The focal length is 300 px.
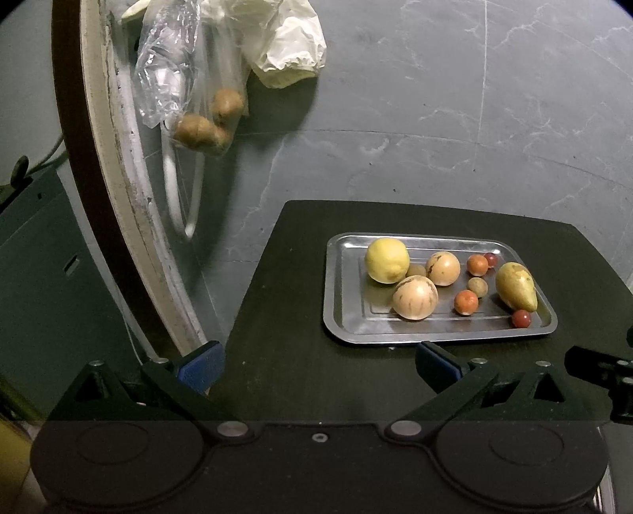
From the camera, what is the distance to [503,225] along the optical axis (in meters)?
0.485

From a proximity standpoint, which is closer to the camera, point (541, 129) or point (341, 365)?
point (341, 365)

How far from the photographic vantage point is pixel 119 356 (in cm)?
85.7

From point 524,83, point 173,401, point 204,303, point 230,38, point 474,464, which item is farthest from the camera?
point 204,303

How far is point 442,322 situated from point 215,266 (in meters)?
0.561

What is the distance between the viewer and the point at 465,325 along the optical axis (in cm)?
29.2

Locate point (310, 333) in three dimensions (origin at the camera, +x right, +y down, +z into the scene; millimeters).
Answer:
(-6, 61, 292)

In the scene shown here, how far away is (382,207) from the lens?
0.531m

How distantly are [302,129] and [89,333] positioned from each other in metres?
0.882

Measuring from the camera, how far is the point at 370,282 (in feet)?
1.163

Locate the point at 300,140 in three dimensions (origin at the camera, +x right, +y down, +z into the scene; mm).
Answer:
(-28, -240, 491)

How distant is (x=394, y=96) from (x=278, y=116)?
20.6 centimetres

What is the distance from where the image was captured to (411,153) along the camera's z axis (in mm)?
483

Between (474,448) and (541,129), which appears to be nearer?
(474,448)

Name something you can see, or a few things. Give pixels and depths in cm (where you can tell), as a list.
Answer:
- yellow lemon (387, 260): 32.4 cm
- metal tray (340, 316): 30.6 cm
- dark green cabinet (44, 277)
- green-yellow pear (516, 286): 28.4 cm

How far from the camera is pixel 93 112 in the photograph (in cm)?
33.5

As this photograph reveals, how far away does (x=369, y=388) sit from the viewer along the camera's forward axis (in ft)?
0.786

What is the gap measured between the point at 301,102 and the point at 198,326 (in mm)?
608
